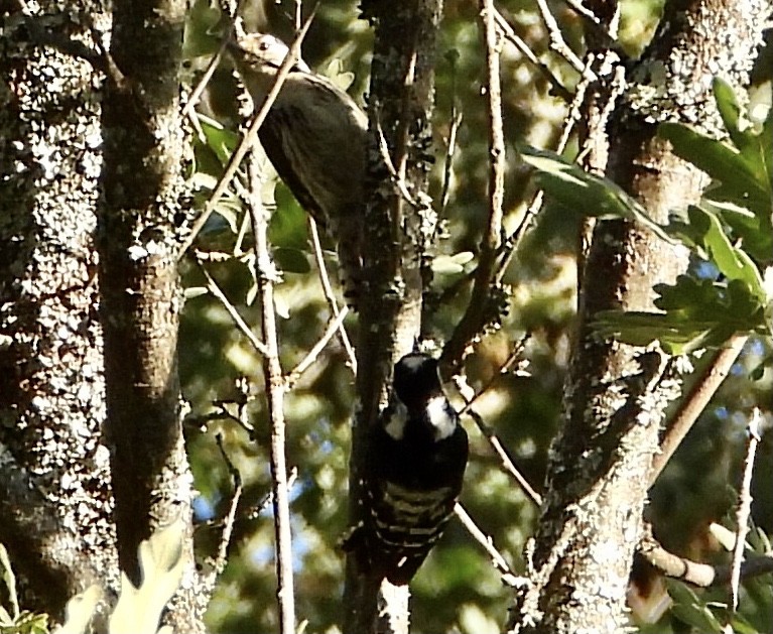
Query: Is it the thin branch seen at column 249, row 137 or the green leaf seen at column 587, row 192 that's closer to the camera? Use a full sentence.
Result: Comparing how far the thin branch seen at column 249, row 137 and the green leaf seen at column 587, row 192 are from the camera, the nearer is the green leaf.
